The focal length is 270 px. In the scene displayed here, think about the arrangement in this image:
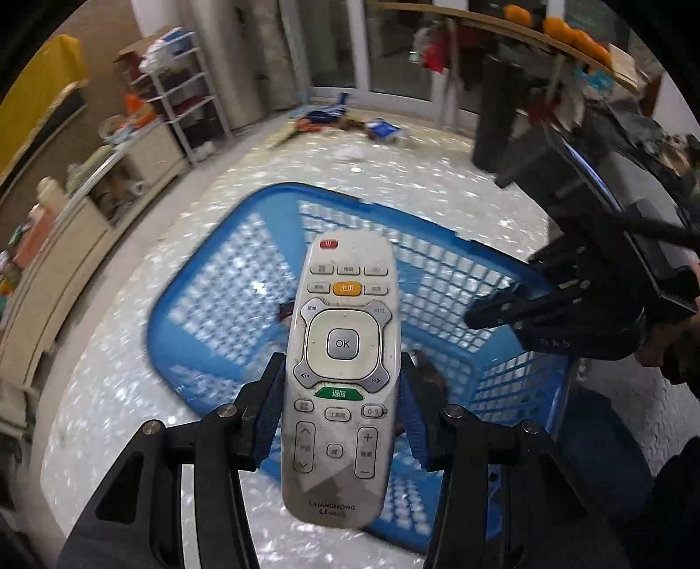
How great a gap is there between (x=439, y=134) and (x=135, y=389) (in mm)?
707

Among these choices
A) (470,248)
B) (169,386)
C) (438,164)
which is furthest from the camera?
(438,164)

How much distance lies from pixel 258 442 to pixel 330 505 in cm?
5.1

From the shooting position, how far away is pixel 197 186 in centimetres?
125.4

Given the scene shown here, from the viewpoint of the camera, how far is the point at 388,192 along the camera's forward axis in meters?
0.392

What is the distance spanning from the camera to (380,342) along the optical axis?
10.8 cm

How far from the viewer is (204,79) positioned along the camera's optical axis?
3.458ft

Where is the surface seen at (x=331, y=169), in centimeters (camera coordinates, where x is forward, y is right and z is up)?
(43.9, -2.2, 21.2)

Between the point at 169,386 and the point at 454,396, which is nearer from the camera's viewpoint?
the point at 169,386

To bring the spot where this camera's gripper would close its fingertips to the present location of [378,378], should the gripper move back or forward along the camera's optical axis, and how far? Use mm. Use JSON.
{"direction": "back", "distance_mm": 28}

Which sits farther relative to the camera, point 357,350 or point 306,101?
point 306,101

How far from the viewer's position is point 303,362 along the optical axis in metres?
0.106

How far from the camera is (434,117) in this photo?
1.365 metres

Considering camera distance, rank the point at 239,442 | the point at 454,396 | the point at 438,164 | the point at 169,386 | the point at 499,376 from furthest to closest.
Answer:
the point at 438,164 → the point at 454,396 → the point at 499,376 → the point at 169,386 → the point at 239,442

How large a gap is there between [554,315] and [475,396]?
14.6 centimetres

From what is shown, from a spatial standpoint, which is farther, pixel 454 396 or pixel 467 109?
pixel 467 109

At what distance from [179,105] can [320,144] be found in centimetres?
144.6

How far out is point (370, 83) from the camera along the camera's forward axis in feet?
4.592

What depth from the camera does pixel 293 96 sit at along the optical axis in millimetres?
1553

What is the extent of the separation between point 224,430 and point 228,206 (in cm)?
43.3

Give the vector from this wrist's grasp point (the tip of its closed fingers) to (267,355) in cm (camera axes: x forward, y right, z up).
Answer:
(14.6, -8.2, -3.5)

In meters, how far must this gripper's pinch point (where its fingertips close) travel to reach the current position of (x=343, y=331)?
0.028

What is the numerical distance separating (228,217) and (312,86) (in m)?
2.054

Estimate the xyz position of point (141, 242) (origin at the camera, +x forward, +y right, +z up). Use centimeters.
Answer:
(109.4, -105.7, 24.7)

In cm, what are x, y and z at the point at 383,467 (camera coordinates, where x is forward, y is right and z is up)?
(9.1, 1.6, -7.2)

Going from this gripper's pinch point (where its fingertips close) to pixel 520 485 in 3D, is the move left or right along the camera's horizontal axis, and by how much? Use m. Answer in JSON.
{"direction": "right", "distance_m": 0.048}

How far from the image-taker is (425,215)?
0.363 meters
